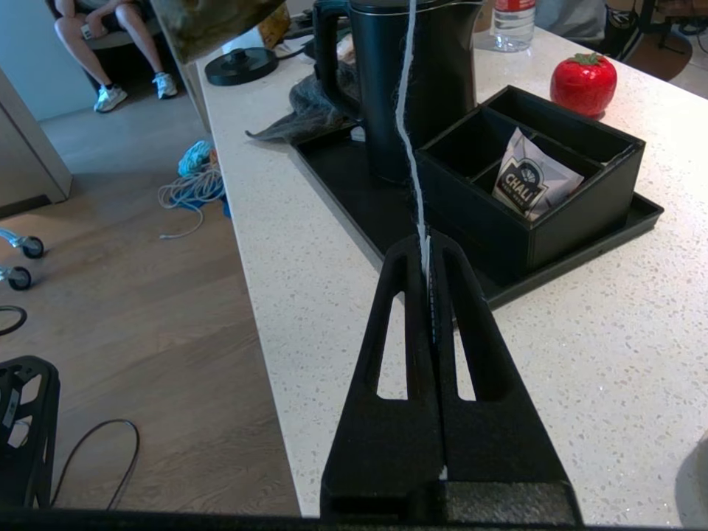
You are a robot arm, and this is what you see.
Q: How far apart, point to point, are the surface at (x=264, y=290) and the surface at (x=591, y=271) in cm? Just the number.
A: 29.2
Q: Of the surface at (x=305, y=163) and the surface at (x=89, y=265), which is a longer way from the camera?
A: surface at (x=89, y=265)
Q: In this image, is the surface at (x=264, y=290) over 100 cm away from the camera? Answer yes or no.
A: No.
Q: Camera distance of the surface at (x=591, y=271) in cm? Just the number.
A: 39.7
